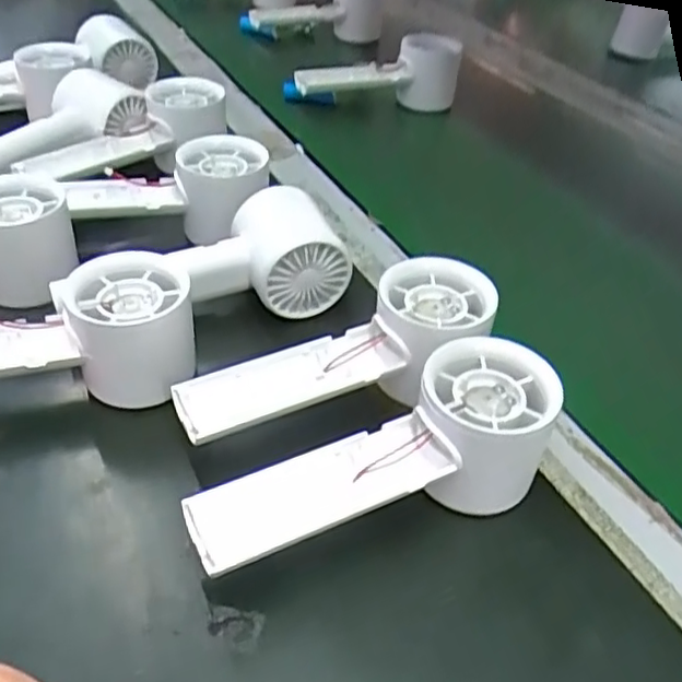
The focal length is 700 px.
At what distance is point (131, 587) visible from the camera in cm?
26.8

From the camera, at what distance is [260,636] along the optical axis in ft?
0.849

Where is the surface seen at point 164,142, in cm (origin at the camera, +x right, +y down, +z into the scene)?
(-12.9, -14.5, 50.9)

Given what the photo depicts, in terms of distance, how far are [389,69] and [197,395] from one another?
17.99 inches

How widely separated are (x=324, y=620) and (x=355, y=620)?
0.012m

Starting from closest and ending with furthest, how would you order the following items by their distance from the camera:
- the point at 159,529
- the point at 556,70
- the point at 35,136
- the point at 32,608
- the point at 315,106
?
the point at 32,608
the point at 159,529
the point at 35,136
the point at 315,106
the point at 556,70

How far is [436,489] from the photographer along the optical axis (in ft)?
0.965

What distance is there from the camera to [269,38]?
0.789 m

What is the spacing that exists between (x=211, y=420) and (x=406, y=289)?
11.5 centimetres

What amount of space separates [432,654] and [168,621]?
98 mm

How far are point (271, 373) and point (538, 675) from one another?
16.9cm

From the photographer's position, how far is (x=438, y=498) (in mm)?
298

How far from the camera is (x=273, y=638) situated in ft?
0.849

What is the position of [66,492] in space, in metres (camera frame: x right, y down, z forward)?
(-0.120, 0.066, 0.304)

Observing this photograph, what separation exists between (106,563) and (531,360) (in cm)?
19.5

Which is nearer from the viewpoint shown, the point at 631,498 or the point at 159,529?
the point at 159,529

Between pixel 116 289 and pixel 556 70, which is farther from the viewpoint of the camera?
pixel 556 70

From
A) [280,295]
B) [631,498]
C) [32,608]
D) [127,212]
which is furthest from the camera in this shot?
[127,212]

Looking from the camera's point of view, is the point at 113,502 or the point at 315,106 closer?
the point at 113,502

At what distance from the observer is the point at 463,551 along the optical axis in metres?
0.289

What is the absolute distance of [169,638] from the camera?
25.5 cm

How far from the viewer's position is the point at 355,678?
24.7 cm

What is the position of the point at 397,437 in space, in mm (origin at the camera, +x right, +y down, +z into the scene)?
(24, 42, 303)
